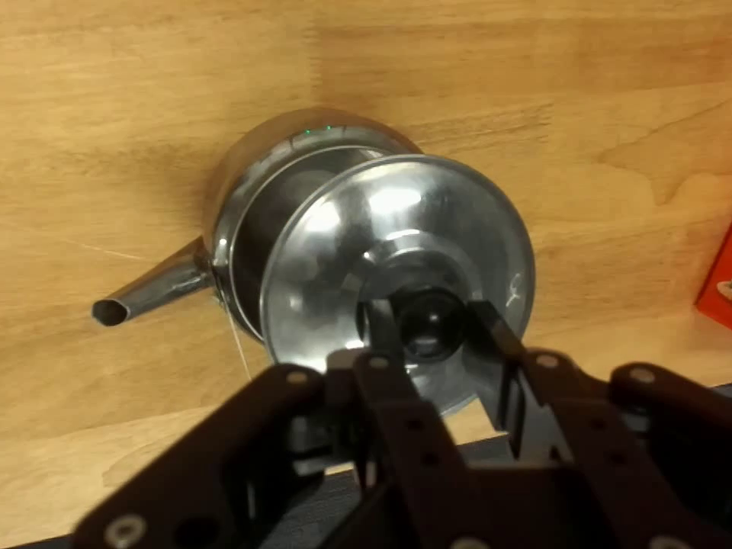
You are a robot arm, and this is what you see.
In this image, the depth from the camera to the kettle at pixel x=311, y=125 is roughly 22.5 centimetres.
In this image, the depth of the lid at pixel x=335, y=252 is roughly 17.6 centimetres.
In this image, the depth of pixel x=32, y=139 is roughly 24.6 centimetres.
